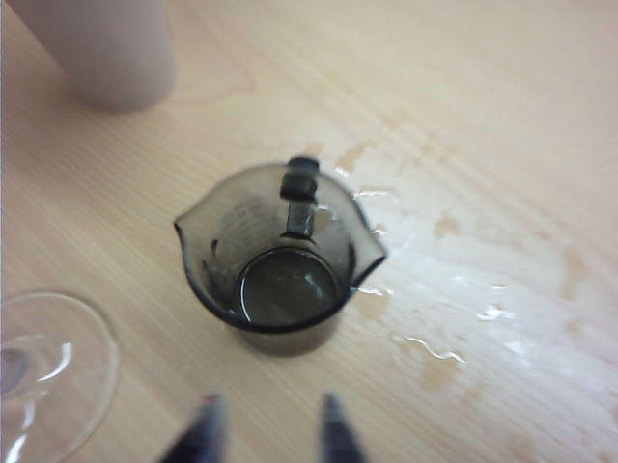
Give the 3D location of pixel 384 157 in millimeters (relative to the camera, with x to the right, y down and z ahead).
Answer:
(36, -37, 226)

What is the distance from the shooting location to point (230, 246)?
0.17 meters

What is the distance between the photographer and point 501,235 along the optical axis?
208mm

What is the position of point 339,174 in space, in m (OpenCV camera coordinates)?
(0.013, -0.028, 0.222)

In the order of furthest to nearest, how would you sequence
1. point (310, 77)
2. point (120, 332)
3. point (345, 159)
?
point (310, 77), point (345, 159), point (120, 332)

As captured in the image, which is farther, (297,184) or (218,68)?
(218,68)

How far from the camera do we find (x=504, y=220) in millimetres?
211

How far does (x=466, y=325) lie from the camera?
19.0 centimetres

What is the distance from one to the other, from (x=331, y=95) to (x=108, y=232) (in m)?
0.14

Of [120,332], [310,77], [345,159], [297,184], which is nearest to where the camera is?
[297,184]

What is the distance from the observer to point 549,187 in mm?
219

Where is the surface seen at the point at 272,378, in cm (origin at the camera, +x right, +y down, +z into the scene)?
(-1.7, 6.1, 18.0)

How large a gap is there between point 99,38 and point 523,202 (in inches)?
8.16

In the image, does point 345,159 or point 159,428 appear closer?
point 159,428

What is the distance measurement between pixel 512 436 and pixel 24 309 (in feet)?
0.68

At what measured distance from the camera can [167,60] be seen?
0.756 feet

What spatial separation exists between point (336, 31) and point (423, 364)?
0.641 ft

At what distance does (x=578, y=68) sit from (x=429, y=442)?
22.1 cm

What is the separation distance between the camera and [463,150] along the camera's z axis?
228 millimetres

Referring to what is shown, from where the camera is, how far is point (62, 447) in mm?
167

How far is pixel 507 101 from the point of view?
242 millimetres

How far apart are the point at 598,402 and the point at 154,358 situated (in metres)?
0.18
